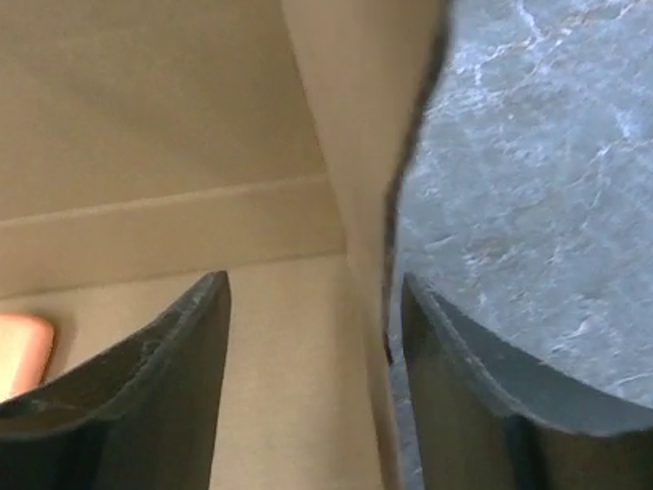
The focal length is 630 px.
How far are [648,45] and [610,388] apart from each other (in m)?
0.146

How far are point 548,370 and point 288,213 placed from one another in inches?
4.86

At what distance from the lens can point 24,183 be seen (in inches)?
6.74

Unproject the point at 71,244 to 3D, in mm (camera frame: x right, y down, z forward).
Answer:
(-85, 0, 207)

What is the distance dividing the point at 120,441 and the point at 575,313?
185 mm

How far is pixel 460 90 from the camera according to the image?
10.23 inches

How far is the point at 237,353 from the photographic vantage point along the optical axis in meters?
0.227

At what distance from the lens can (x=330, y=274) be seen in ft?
0.769

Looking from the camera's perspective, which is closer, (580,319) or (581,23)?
(580,319)

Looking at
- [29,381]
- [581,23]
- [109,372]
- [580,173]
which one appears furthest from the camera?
[581,23]

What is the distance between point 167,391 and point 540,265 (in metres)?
0.170

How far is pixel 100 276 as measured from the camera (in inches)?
9.21

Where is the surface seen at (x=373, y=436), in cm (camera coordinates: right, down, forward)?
(1.6, 6.3, 21.2)

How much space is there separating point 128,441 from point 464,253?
0.176 meters

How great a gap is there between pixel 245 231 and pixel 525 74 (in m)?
0.138

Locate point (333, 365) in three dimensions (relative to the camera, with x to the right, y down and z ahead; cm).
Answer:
(0.2, 4.2, 22.2)

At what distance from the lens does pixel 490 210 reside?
238 millimetres

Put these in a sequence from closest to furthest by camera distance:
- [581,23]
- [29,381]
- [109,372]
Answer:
[109,372] < [29,381] < [581,23]

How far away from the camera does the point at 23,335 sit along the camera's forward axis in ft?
0.721

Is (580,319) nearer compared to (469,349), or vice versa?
(469,349)

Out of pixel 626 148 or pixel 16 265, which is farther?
pixel 626 148

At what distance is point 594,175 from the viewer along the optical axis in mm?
239

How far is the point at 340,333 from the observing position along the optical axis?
226mm
